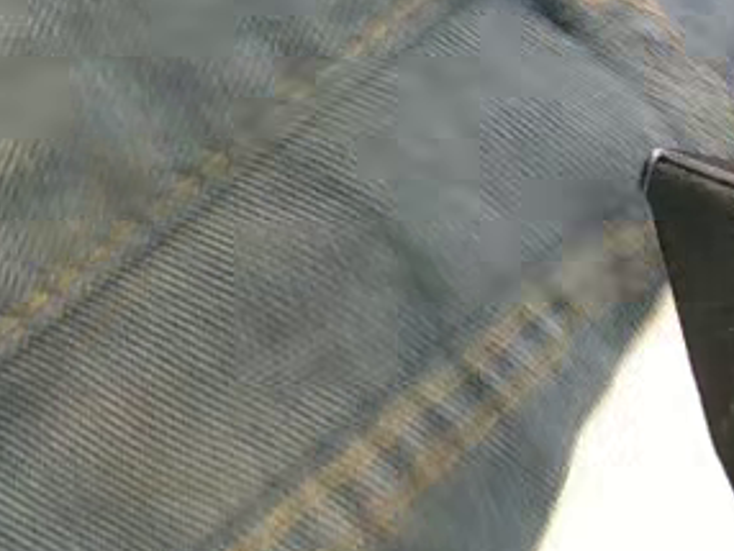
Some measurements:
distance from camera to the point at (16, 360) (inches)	4.7
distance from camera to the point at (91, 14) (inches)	5.2
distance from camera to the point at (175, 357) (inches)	5.1
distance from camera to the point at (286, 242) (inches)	5.6
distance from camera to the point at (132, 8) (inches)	5.4
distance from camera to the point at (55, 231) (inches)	4.9
